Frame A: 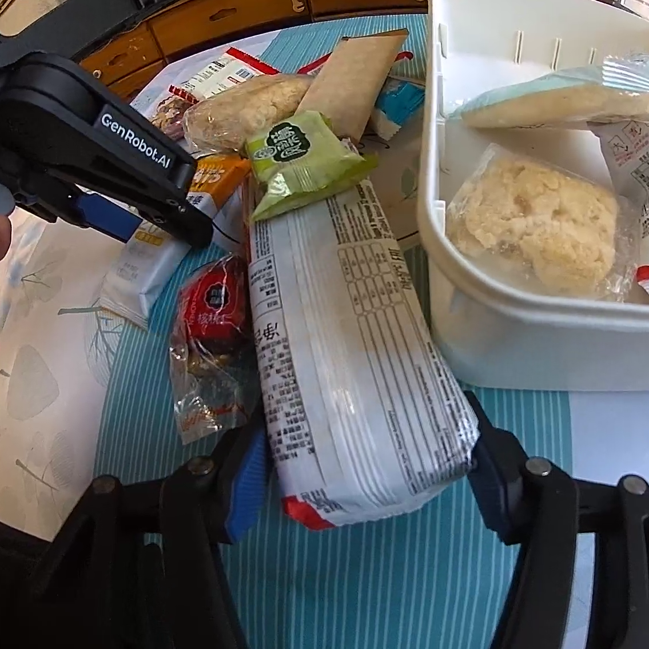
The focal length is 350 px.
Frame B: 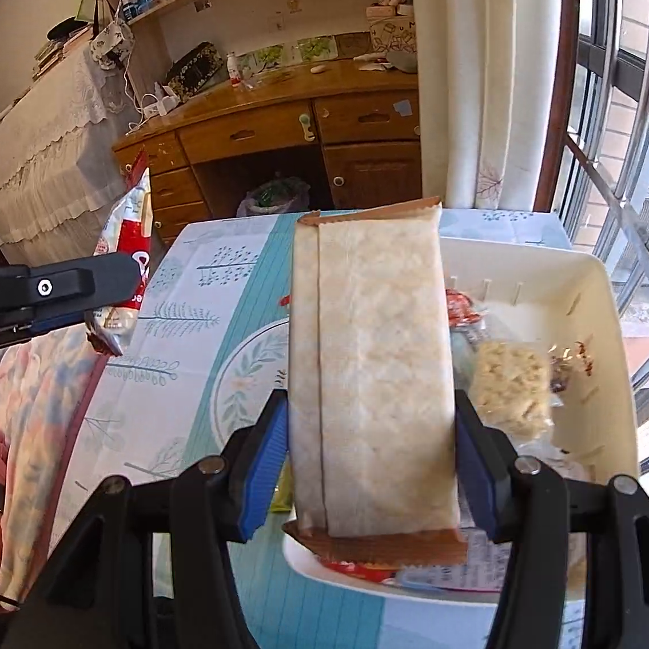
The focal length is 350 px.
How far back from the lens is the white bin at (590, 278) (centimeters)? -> 31.9 cm
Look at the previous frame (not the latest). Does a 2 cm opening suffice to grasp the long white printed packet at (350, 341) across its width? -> No
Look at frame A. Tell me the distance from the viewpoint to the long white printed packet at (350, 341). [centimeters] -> 10.2 cm
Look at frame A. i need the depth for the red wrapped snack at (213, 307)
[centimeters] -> 12.9 cm
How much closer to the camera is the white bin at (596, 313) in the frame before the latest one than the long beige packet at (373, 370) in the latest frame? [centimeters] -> 5.7 cm
